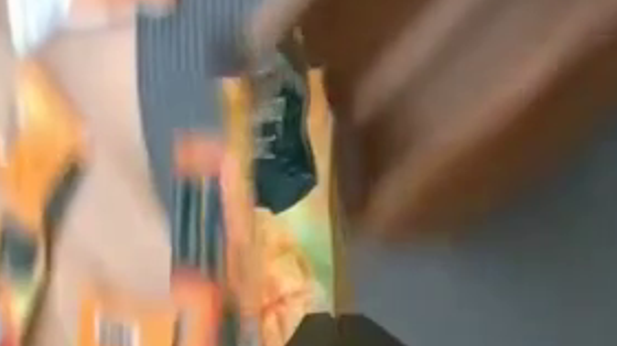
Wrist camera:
Between the surface at 593,208 and the surface at 532,325, what's the distance?
about 0.038 m

Between the surface at 100,243 and the surface at 40,34, what's the distance?
about 0.126 m

Between the surface at 144,49 and the surface at 133,23, what's the distance?
about 0.017 m

How far from the camera would you say the surface at 100,243 is?
about 0.341 m

Estimate the distance between the camera and the surface at 133,23.
about 0.337 m

